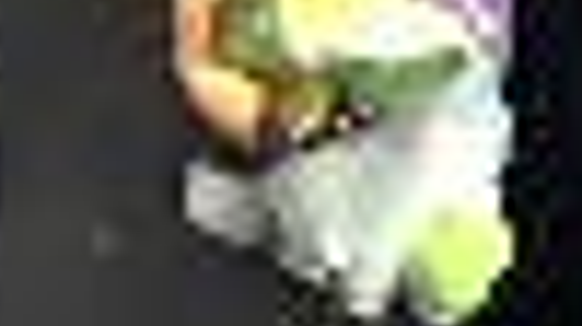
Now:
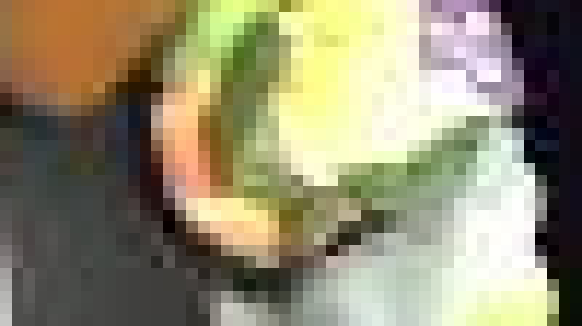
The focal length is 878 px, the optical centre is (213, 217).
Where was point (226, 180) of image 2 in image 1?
[225, 52]
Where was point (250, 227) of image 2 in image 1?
[239, 101]
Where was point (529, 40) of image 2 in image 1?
[528, 7]
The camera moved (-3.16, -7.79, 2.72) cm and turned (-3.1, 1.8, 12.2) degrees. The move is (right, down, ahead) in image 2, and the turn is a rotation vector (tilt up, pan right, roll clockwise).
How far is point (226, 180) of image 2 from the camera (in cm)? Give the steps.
In image 1: (225, 52)
Lens distortion: small
Corrected for the turn = (225, 52) rotated by (3.1, -1.8, -12.2) degrees = (157, 7)
Parallax in y = 7 - 180 = -173 px
Pixels from centre = 7 - 217 = -210 px
Depth = (focal length * move down - pixels from centre * move ahead) / parallax = (878 * (-7.79) - (-210) * 2.72) / (-173) = (-6839.62 - (-571.2)) / (-173) = -6268.42 / (-173) = 36.2 cm
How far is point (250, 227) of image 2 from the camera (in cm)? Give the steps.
In image 1: (239, 101)
Lens distortion: small
Corrected for the turn = (239, 101) rotated by (3.1, -1.8, -12.2) degrees = (181, 53)
Parallax in y = 53 - 227 = -174 px
Pixels from centre = 53 - 217 = -164 px
Depth = (focal length * move down - pixels from centre * move ahead) / parallax = (878 * (-7.79) - (-164) * 2.72) / (-174) = (-6839.62 - (-446.08)) / (-174) = -6393.54 / (-174) = 36.7 cm
